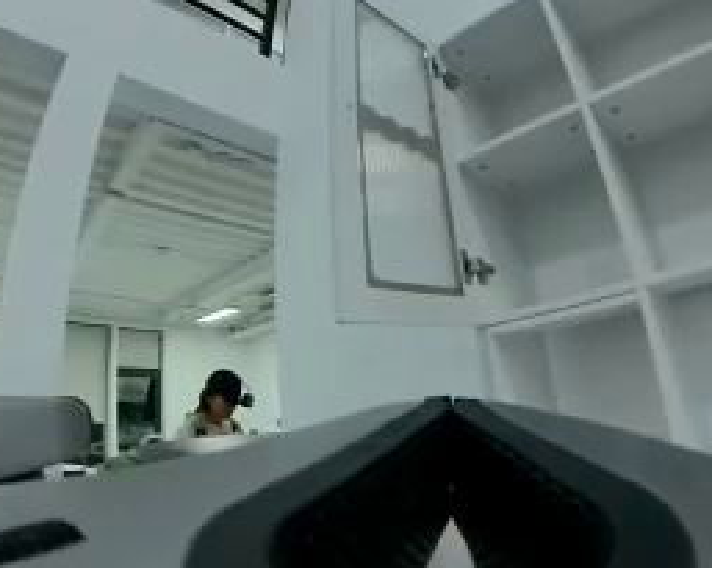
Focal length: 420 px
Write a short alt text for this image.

A gripper's view of empty white shelves with an open door, and a person in the background.

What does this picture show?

A wrist or gripper camera looks up past dark gripper jaws at white shelving with an open glass-panelled door, while a person in a dark cap sits or stands in the room beyond.

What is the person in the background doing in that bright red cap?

The cap is black, not red.

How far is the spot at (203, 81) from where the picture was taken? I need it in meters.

~1.73 m.

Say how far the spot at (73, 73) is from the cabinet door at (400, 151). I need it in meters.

~1.45 m.

